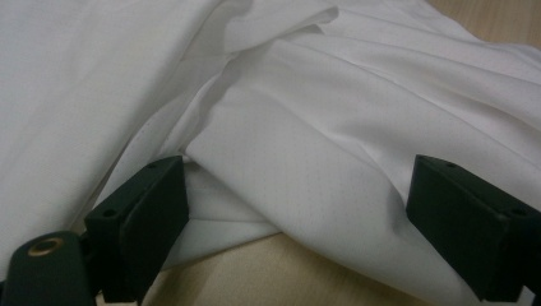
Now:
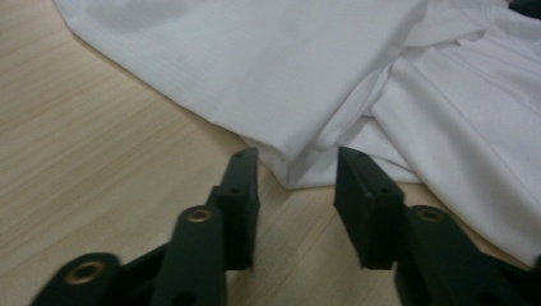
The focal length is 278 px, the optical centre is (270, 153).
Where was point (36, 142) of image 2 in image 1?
out of view
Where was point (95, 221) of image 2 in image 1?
out of view
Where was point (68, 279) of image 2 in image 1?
on the gripper
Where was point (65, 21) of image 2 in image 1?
out of view
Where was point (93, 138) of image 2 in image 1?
out of view
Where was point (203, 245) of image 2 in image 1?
on the gripper
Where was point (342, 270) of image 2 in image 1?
out of view
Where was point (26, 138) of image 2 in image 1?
out of view
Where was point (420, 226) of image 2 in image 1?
on the gripper
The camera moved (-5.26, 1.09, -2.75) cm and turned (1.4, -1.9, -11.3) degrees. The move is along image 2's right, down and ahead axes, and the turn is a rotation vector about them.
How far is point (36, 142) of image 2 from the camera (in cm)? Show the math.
Same point in image 1: out of view, so can't triangulate
Depth ≈ 12.0 cm
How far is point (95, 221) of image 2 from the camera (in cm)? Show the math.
Same point in image 1: out of view, so can't triangulate
Depth ≈ 10.6 cm
